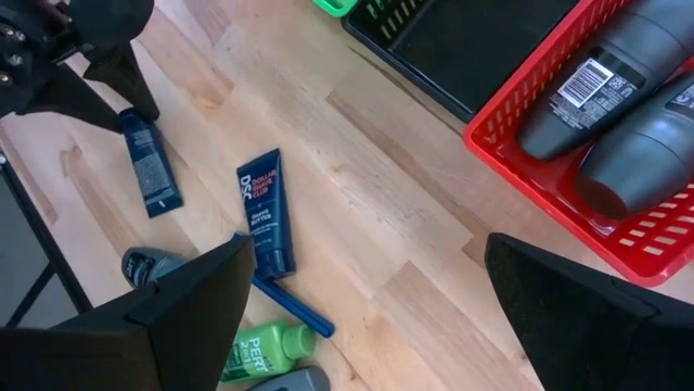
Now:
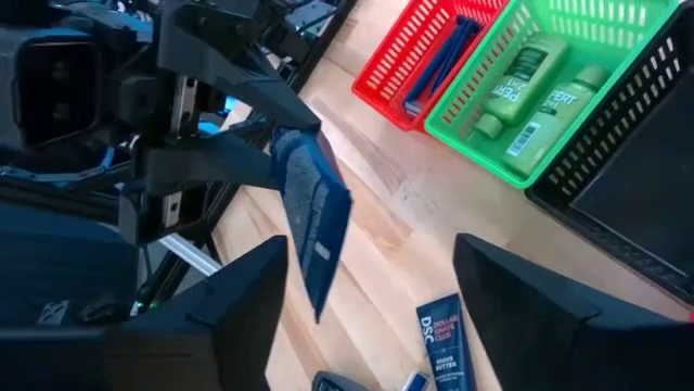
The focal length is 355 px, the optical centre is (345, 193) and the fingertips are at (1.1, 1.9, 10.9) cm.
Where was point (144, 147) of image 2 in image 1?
out of view
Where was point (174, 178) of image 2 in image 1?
out of view
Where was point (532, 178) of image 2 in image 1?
[349, 5]
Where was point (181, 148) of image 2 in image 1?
out of view
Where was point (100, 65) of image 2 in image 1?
out of view
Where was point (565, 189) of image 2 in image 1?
[385, 30]
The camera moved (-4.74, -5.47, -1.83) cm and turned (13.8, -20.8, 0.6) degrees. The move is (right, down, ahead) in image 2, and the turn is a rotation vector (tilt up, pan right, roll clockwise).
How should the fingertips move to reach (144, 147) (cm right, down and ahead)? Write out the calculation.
Same point in image 1: out of view, so can't triangulate
Estimated depth ≈ 17.9 cm
Right of the camera = (x − centre x) × depth / focal length = (144 − 345) × 17.9 / 355 = -10.1 cm
Down from the camera = (y − centre y) × depth / focal length = (147 − 193) × 17.9 / 355 = -2.3 cm
From the fingertips = (right, down, depth) − fingertips = (-10.1, -2.3, 17.9) − (1.1, 1.9, 10.9) = (-11.2, -4.2, 7.0) cm
Would the fingertips close on that exact spot? no
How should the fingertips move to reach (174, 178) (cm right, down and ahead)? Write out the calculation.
Same point in image 1: out of view, so can't triangulate
Estimated depth ≈ 18.5 cm
Right of the camera = (x − centre x) × depth / focal length = (174 − 345) × 18.5 / 355 = -8.9 cm
Down from the camera = (y − centre y) × depth / focal length = (178 − 193) × 18.5 / 355 = -0.8 cm
From the fingertips = (right, down, depth) − fingertips = (-8.9, -0.8, 18.5) − (1.1, 1.9, 10.9) = (-10.0, -2.7, 7.6) cm
Would the fingertips close on that exact spot? no
